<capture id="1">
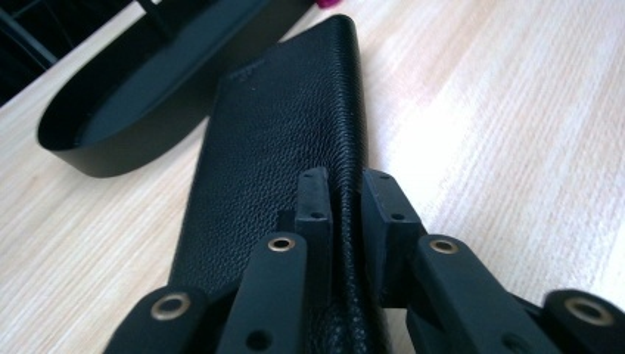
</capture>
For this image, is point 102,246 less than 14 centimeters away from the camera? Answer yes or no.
no
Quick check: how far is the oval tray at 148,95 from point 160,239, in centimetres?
16.1
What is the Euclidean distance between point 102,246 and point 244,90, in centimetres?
12.5
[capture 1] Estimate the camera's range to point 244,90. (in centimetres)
19.3
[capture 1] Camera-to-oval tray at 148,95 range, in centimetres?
28.0
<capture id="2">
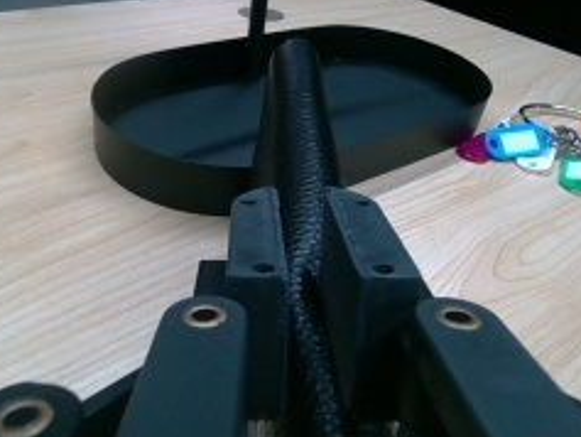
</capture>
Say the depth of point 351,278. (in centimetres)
8.1
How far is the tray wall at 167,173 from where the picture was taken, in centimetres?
25.9
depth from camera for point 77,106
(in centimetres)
34.4
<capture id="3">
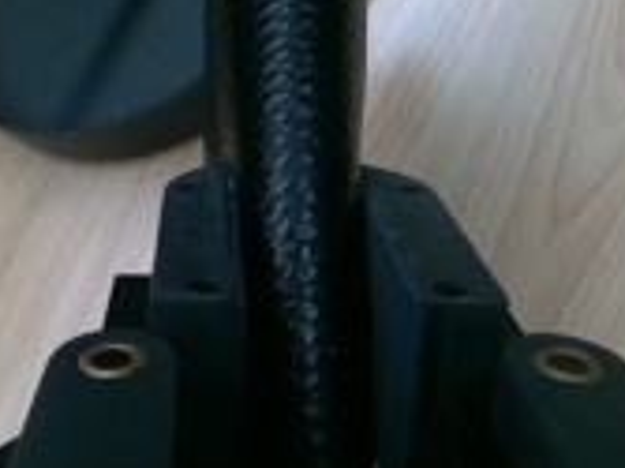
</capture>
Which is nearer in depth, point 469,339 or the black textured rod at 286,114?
point 469,339
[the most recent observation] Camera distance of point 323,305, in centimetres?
9.4
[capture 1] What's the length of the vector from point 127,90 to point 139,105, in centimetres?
3.7
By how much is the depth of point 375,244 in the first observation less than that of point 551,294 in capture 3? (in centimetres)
14.4
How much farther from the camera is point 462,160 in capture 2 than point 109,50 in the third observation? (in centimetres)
7.2
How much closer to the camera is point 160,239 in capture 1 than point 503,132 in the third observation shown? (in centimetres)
6.5
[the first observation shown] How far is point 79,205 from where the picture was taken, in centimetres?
22.0
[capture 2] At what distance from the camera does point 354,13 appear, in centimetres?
60.8
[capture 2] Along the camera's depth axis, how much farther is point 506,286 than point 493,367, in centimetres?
20.0
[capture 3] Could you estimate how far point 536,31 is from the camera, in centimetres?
24.3
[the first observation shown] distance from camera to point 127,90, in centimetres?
29.7
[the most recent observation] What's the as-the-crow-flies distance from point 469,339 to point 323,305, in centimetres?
2.0
